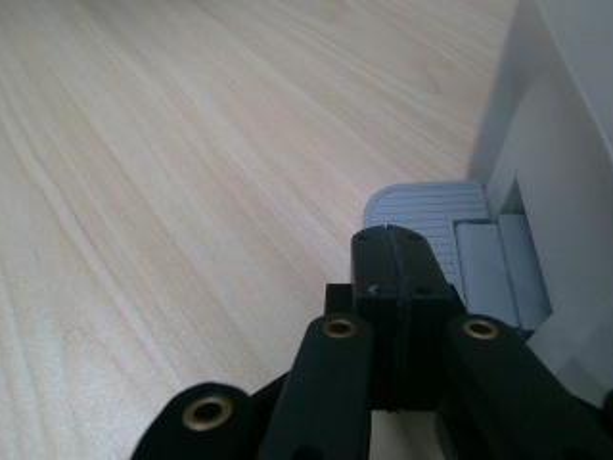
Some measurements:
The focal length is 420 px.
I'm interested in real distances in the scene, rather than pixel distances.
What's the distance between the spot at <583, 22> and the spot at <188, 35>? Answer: I'd say 7.9 in.
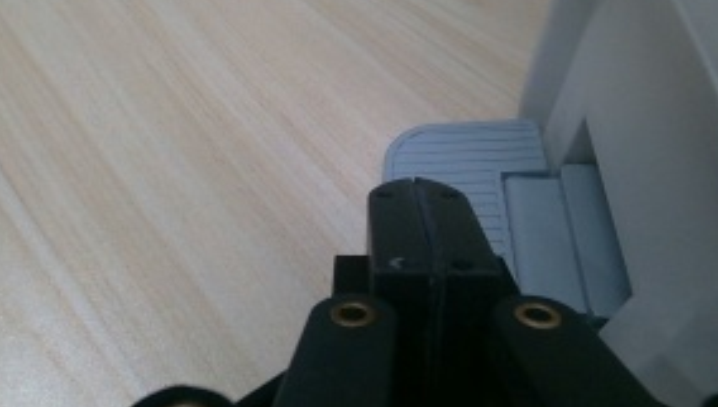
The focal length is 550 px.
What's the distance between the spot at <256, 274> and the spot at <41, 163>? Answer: I'd say 2.5 in.
